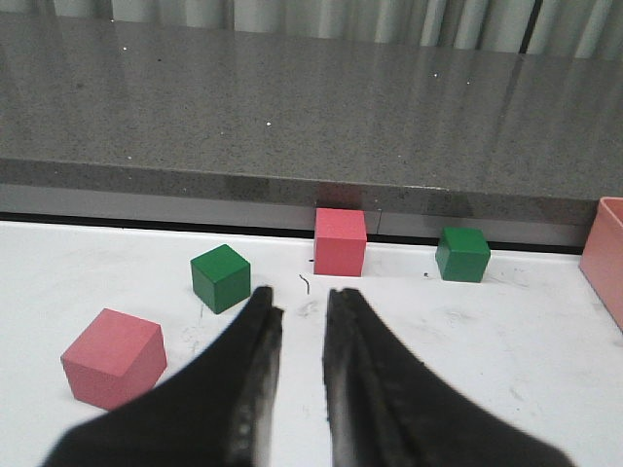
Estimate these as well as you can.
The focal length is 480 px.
Does the pinkish-red cube at (x=115, y=360) need to move down or up in the image so that it reaches the green cube at (x=221, y=272)?
Up.
Estimate the width of the green cube at (x=221, y=272): is it above 5 centimeters? Write 1 for yes and 0 for no.
1
In the image, going from the pink rectangular plastic tray at (x=602, y=257) to the pinkish-red cube at (x=115, y=360), is the direction up or down?
Down.
From the camera's view, to reach the green cube at (x=221, y=272), which way must the pink rectangular plastic tray at (x=602, y=257) travel horizontally?
Left.
